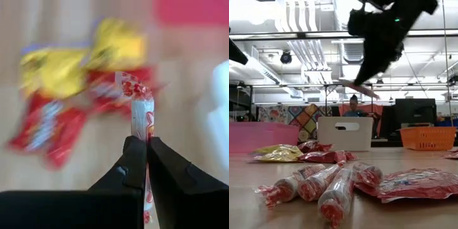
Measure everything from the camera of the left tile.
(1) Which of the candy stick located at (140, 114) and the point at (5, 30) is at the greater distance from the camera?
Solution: The point at (5, 30) is farther.
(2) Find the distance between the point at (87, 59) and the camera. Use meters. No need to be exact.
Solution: Maybe 0.25 m.
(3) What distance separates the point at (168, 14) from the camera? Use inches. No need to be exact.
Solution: Around 11 in.
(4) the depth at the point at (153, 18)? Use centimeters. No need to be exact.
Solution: I'd estimate 29 cm.
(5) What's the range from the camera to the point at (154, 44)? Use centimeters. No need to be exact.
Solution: Somewhere near 28 cm.
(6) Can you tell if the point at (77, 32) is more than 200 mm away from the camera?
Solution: Yes
